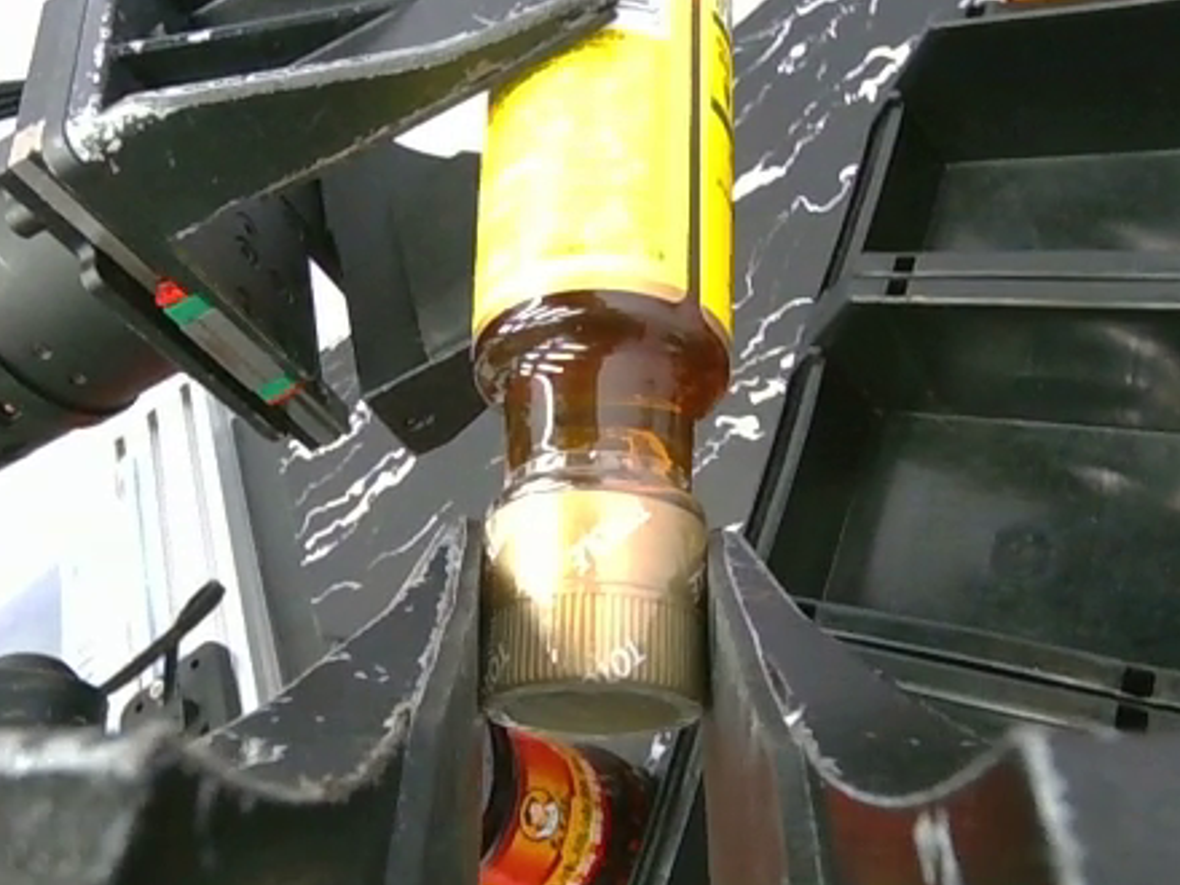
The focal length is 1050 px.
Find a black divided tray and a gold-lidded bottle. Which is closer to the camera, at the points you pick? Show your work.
Black divided tray: at (1133, 135), depth ≈ 40.0 cm
Gold-lidded bottle: at (602, 242), depth ≈ 14.2 cm
Compare the depths: 14.2 < 40.0
Closer: gold-lidded bottle
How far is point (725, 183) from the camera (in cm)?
16.2
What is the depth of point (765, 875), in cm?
6.8
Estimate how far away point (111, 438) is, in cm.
69.4
